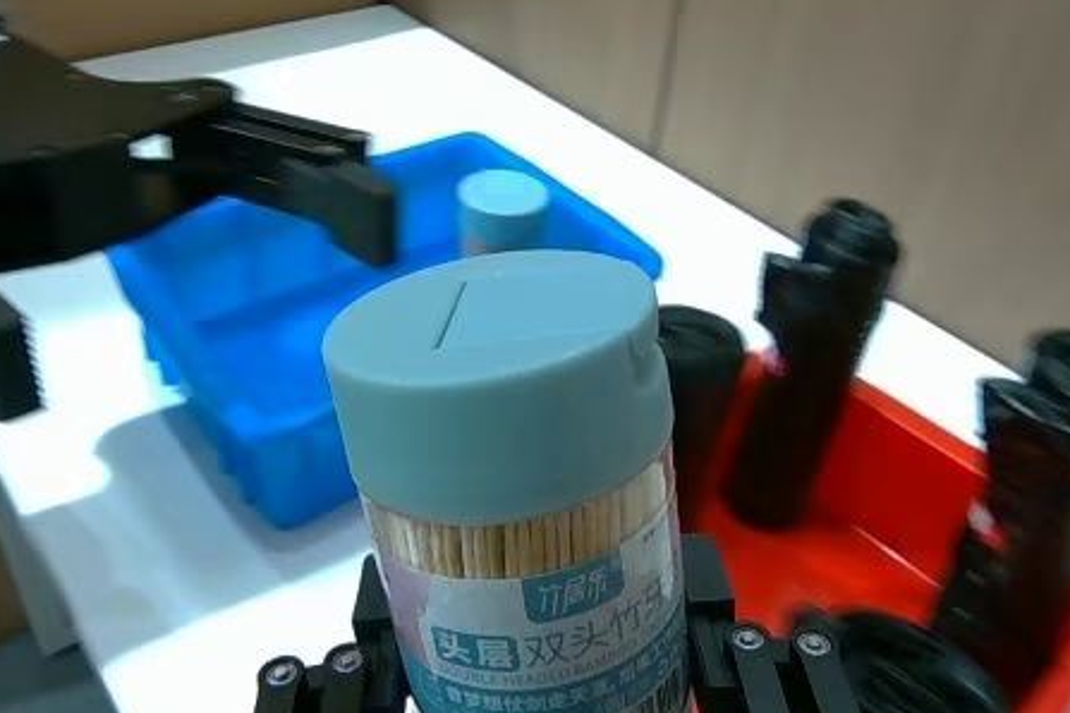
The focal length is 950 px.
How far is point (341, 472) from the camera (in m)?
0.419
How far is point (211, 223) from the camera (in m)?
0.501
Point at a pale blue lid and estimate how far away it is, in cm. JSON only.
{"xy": [501, 379], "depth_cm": 10.7}
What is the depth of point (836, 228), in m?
0.371
